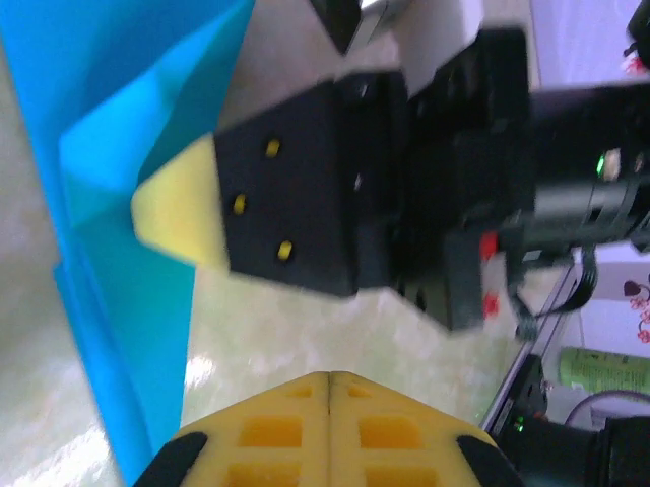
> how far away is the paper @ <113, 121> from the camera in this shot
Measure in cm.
Maybe 11.5 centimetres.
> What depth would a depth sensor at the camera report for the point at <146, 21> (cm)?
12.7 centimetres from the camera.
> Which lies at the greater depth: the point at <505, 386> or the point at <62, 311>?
The point at <505, 386>, by depth.
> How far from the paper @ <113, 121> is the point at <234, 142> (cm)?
It's about 4.2 centimetres.
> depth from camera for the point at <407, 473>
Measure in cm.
Roughly 5.9 centimetres.
